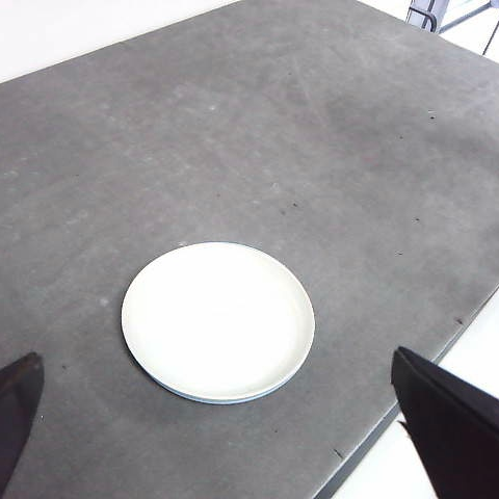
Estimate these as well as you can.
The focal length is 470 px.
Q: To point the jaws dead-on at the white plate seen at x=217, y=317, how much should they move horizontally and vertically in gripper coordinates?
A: left by 0.004 meters, down by 0.181 meters
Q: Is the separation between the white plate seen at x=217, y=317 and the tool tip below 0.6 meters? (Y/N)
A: Y
